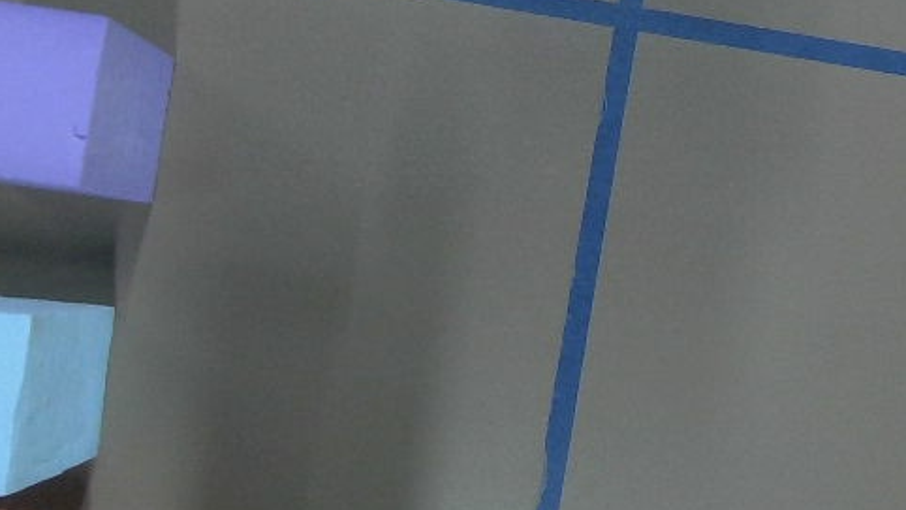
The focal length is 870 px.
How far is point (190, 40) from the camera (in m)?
0.358
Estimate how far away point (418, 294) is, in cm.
35.4
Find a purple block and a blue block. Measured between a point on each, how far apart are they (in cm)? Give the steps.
Purple block: at (47, 95), depth: about 29.5 cm
Blue block: at (17, 362), depth: about 28.4 cm
Offset in the image plane: about 8.9 cm
Depth offset = 29.5 - 28.4 = 1.1 cm
Distance = sqrt(offset in the image plane^2 + depth offset^2) = sqrt(8.9^2 + 1.1^2) = 9.0 cm
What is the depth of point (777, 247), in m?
0.359
